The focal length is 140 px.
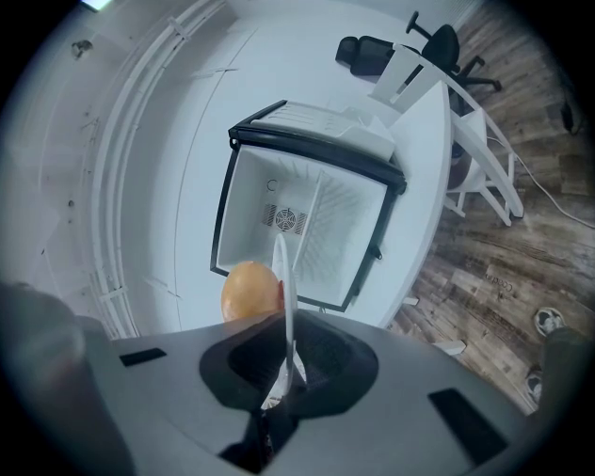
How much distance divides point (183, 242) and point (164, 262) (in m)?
0.418

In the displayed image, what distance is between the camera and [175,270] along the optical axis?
1163 millimetres

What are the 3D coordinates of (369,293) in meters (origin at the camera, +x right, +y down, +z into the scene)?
(0.196, 0.150, 0.351)

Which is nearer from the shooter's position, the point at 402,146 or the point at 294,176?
the point at 402,146

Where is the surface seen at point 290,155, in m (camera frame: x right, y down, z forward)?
(-0.018, -0.209, 0.332)

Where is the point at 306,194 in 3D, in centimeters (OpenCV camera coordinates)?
(3.5, -17.1, 54.3)

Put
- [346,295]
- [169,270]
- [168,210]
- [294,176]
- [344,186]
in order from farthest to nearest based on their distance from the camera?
[169,270]
[168,210]
[294,176]
[344,186]
[346,295]

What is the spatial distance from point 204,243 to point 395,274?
4.217ft

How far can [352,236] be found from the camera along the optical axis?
0.467 metres

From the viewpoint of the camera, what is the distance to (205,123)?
88.6 cm

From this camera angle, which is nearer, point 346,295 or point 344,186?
point 346,295

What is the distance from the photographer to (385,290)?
290 mm

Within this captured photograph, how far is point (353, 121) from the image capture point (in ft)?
1.436

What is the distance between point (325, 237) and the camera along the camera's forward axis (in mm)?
570

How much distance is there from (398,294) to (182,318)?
2.074 metres

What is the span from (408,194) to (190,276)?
1633mm

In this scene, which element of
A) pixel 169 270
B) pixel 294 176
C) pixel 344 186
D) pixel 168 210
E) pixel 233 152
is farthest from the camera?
pixel 169 270

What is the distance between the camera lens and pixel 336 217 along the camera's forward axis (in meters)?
0.553

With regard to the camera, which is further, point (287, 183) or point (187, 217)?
point (187, 217)

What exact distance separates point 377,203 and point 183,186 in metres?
1.409

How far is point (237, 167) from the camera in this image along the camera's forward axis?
0.350 metres

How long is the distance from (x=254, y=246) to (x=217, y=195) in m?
0.695

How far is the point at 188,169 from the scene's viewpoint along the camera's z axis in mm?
968
